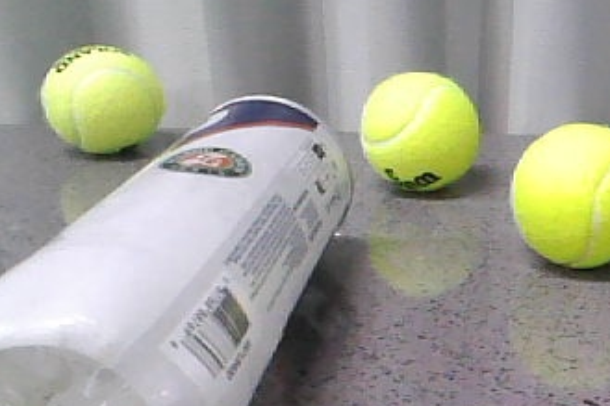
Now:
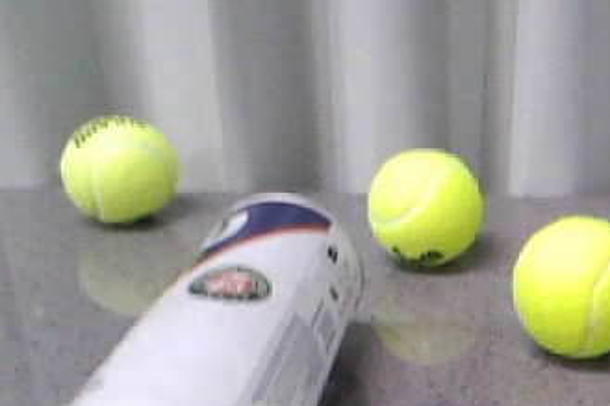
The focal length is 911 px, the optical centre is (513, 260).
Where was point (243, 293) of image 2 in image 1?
[220, 169]
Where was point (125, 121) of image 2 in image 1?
[109, 49]
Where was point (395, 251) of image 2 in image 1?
[389, 173]
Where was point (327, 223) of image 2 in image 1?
[313, 123]
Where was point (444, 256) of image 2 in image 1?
[439, 179]
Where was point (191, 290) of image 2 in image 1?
[165, 165]
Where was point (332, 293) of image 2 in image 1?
[318, 187]
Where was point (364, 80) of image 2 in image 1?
[357, 14]
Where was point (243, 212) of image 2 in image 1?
[224, 109]
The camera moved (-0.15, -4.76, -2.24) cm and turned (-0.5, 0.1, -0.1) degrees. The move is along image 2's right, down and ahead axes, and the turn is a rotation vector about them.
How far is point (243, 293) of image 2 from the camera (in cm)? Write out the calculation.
Match in image 1: (220, 169)
Lens distortion: small
With the camera's turn undone = (220, 169) rotated by (0.5, -0.1, 0.1) degrees = (218, 160)
Disparity in y = 160 - 293 = -133 px
Pixels from centre = 160 - 260 = -100 px
Depth = (focal length * move down - pixels from centre * move ahead) / disparity = (911 * (-4.76) - (-100) * (-2.24)) / (-133) = (-4336.36 - 224) / (-133) = -4560.36 / (-133) = 34.3 cm
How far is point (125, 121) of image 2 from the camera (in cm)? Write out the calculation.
Match in image 1: (109, 49)
Lens distortion: small
With the camera's turn undone = (109, 49) rotated by (0.5, -0.1, 0.1) degrees = (107, 40)
Disparity in y = 40 - 121 = -81 px
Pixels from centre = 40 - 260 = -220 px
Depth = (focal length * move down - pixels from centre * move ahead) / disparity = (911 * (-4.76) - (-220) * (-2.24)) / (-81) = (-4336.36 - 492.8) / (-81) = -4829.16 / (-81) = 59.6 cm
